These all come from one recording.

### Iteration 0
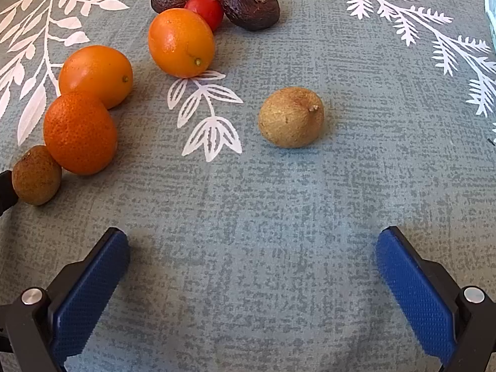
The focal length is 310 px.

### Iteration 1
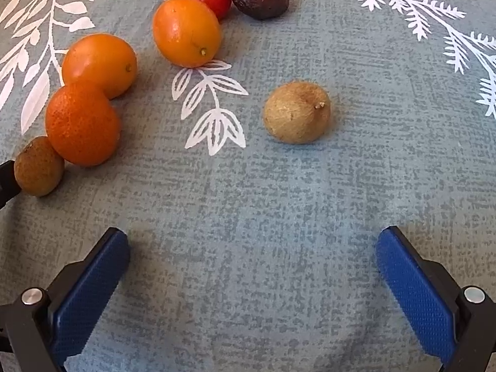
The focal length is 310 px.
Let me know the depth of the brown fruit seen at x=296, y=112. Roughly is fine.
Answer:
It's 0.12 m away.
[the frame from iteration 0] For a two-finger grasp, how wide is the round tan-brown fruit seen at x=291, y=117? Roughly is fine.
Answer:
I'd estimate 0.03 m.
